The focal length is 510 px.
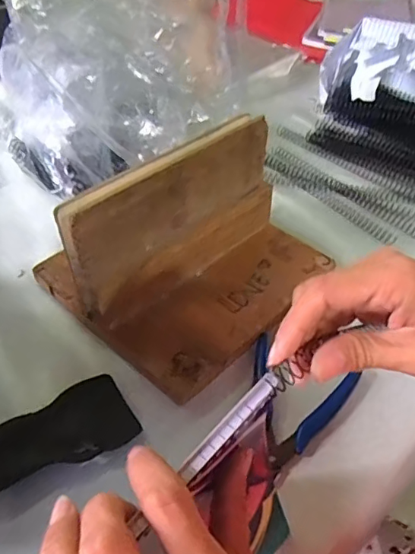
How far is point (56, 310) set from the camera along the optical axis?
0.453 meters

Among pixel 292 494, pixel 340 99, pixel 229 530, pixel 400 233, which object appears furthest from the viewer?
pixel 340 99

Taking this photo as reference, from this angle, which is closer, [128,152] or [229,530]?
[229,530]

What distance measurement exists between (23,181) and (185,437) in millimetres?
364

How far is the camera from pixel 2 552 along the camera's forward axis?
314 millimetres

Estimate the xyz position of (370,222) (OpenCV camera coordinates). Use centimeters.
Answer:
(17.2, -5.7, 54.2)

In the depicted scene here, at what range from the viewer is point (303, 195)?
1.916 feet

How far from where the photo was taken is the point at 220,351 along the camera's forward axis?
407 mm

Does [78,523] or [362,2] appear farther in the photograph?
[362,2]

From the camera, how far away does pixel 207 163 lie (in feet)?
1.401

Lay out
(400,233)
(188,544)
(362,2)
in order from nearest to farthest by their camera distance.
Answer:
(188,544) < (400,233) < (362,2)

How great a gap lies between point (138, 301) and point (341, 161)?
1.123 feet

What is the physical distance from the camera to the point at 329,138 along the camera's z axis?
0.644m

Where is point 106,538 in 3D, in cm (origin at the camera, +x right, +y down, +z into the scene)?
(-3.4, 8.9, 16.8)

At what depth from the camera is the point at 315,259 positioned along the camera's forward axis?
0.488m

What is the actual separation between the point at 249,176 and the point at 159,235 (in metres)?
0.109

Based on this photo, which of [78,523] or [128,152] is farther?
[128,152]

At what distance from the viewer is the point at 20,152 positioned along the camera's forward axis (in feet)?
1.905

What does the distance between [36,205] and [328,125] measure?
1.228ft

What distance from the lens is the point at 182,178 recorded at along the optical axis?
41.8 centimetres

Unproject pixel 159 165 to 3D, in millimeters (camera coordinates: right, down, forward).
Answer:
(-38, -86, 395)

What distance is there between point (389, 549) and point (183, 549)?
14.72 inches

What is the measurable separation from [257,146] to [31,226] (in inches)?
9.80
